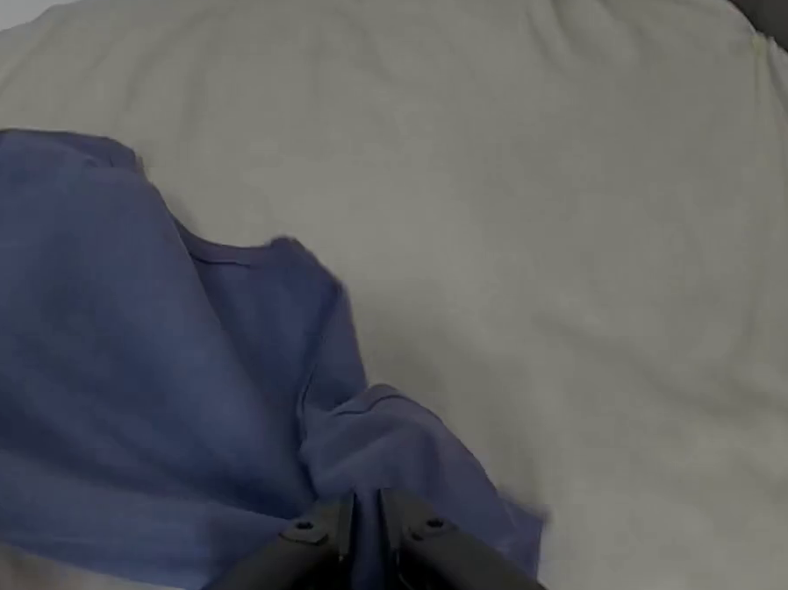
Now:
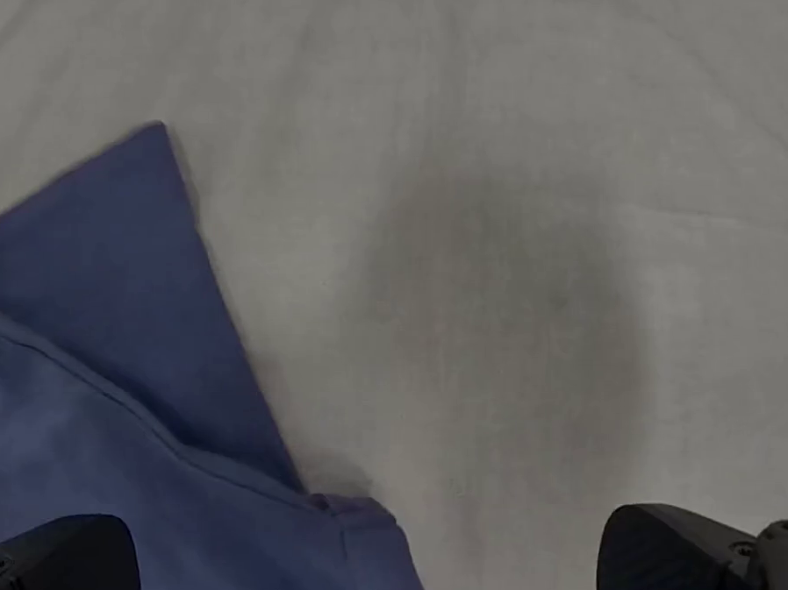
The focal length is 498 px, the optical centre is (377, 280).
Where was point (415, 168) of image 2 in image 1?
[164, 182]
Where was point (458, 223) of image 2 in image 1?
[186, 200]
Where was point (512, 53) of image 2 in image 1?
[232, 109]
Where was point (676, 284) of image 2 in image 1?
[332, 192]
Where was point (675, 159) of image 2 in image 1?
[339, 130]
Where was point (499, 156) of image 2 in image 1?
[215, 162]
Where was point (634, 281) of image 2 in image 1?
[299, 198]
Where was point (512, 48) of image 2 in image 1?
[233, 106]
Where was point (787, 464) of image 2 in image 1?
[450, 270]
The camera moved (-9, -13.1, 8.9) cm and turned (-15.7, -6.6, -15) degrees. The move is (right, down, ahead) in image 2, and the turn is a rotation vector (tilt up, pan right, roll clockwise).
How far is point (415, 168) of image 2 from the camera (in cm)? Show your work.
Same point in image 1: (164, 182)
Lens distortion: too large to triangulate
Depth ≈ 19.9 cm
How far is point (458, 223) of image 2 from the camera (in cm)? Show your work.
Same point in image 1: (186, 200)
Lens distortion: too large to triangulate
Depth ≈ 18.9 cm
